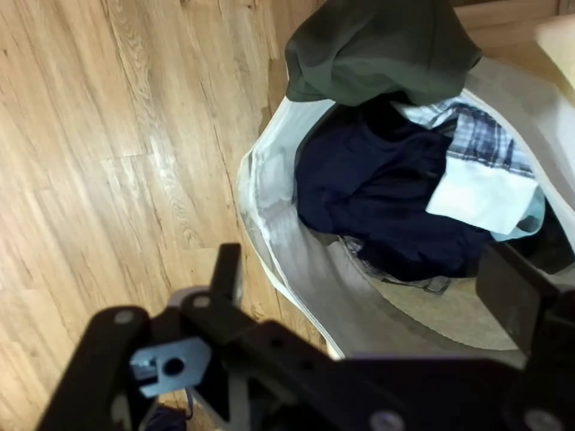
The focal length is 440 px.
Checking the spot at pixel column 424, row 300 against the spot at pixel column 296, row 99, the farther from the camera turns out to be the spot at pixel column 424, row 300.
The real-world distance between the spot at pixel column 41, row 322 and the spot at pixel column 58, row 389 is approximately 70.9 inches.
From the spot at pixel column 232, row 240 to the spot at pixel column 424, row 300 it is 31.1 inches.
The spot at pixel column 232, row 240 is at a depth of 53.3 inches.
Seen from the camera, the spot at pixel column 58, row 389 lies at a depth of 3.3 inches.
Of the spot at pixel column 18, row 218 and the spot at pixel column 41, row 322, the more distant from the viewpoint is the spot at pixel column 41, row 322.
